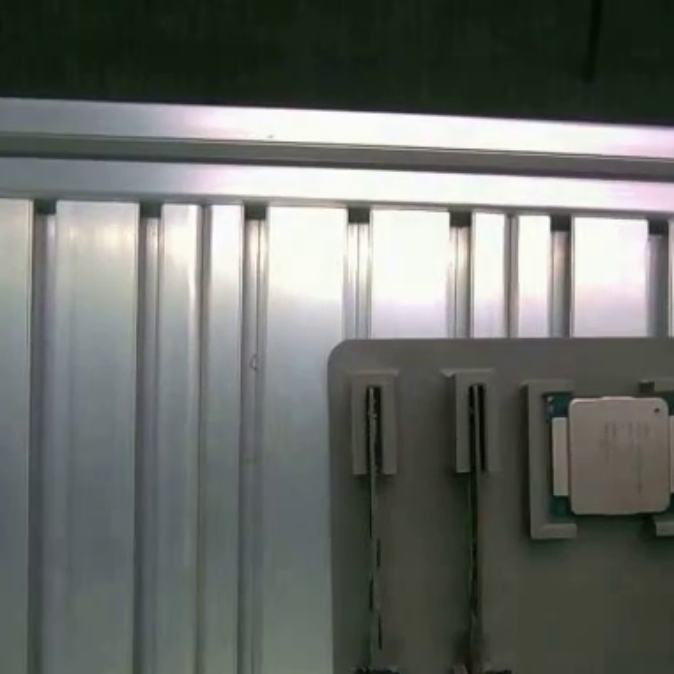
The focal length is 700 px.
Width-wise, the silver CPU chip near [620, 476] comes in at four centimetres.
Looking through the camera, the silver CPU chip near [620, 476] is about twenty-five centimetres away.
